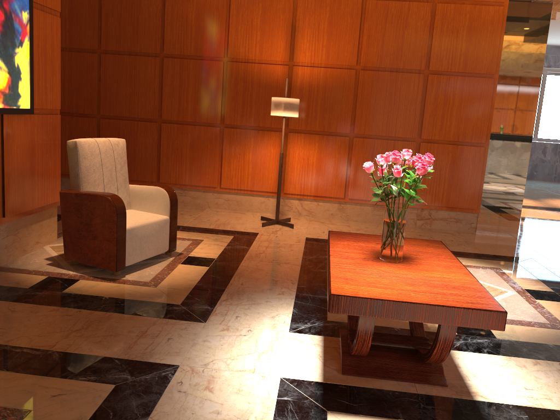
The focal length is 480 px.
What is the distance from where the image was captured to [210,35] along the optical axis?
5.87 meters

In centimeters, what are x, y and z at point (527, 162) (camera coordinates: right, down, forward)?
(294, -34, 577)

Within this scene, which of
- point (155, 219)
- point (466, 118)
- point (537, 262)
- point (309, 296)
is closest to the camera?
point (309, 296)

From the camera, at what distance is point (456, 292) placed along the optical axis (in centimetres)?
216

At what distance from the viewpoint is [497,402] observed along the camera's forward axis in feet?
7.47

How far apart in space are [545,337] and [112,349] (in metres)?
2.59

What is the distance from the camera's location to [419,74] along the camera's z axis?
570 cm

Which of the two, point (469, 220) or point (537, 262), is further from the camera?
point (469, 220)

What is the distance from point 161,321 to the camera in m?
2.88

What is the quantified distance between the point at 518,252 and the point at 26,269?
4.66 meters

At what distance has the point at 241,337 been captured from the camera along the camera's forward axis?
9.00 feet

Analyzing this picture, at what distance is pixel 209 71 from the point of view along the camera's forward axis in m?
5.93

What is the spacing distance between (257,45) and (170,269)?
10.4 feet

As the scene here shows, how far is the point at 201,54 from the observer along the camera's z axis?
5.91 m

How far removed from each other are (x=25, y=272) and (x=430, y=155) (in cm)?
292

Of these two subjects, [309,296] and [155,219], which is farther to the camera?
[155,219]

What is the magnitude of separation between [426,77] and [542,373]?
12.8ft

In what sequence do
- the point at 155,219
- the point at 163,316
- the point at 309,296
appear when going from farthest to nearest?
1. the point at 155,219
2. the point at 309,296
3. the point at 163,316

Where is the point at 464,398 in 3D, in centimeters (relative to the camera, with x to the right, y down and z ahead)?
(87, 98, 229)

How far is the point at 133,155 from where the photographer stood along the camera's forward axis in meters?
6.19

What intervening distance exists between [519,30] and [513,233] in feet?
7.83

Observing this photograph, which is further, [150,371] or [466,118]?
[466,118]

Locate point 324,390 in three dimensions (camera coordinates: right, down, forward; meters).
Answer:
(0.21, 0.94, 2.27)
